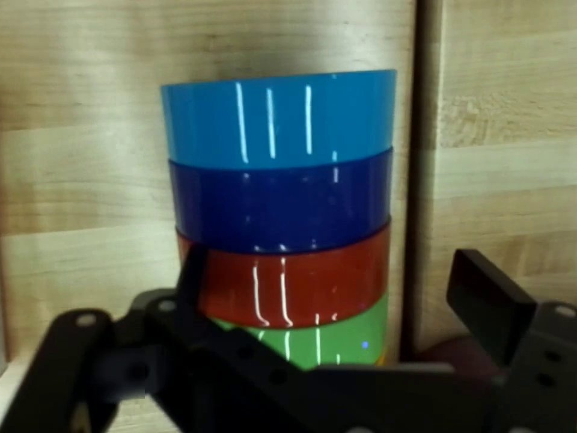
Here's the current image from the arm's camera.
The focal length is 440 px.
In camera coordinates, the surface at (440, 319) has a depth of 268 millimetres.
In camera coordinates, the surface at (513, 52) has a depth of 231 millimetres.
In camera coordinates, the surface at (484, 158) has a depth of 244 millimetres.
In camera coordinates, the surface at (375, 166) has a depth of 152 millimetres.
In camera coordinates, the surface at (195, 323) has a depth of 106 millimetres.
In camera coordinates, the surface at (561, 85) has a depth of 239 millimetres.
